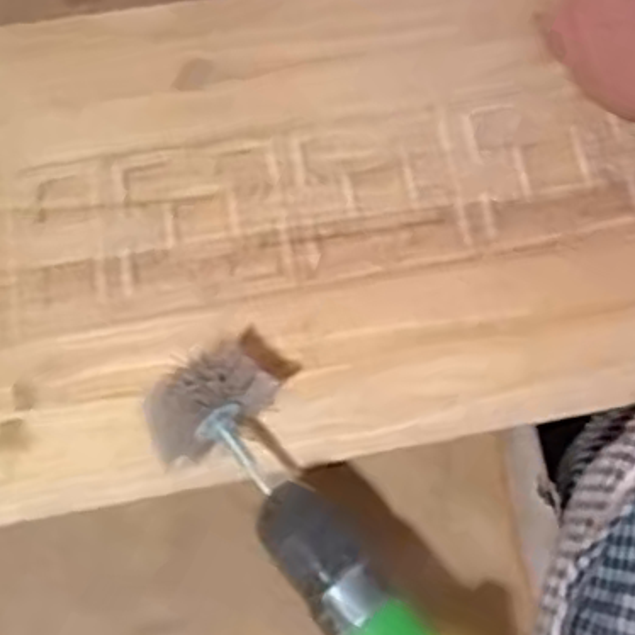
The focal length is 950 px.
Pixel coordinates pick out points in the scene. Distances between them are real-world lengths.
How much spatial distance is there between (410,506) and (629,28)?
0.337m

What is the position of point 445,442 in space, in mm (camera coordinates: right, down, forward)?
(78, 74, 581)

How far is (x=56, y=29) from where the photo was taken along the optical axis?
2.098 ft

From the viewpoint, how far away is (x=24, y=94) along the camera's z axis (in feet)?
2.058

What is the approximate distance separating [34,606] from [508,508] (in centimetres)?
27.5

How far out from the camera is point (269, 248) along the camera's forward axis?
605mm

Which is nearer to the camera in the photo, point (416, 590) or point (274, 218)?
point (416, 590)

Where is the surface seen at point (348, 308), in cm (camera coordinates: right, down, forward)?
(2.0, -0.7, 59.6)

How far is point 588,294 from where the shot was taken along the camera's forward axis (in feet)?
1.937

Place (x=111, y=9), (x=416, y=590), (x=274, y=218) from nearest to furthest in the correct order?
(x=416, y=590) < (x=274, y=218) < (x=111, y=9)

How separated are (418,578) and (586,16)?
37.3 cm

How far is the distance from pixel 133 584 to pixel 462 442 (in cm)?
20.5

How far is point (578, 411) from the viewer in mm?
579

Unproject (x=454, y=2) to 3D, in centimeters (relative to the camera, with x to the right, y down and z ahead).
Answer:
(9.6, -22.2, 64.3)

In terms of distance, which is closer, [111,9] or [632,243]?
[632,243]

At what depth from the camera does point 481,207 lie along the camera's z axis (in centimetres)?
61.0

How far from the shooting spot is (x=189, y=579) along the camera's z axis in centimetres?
56.5

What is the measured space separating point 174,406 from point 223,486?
75mm

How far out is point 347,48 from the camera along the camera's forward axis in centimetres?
63.3

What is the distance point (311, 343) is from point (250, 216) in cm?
9.2

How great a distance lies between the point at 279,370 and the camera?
0.586 m

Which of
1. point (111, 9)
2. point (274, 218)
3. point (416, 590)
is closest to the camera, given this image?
point (416, 590)

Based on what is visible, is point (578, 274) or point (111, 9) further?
point (111, 9)
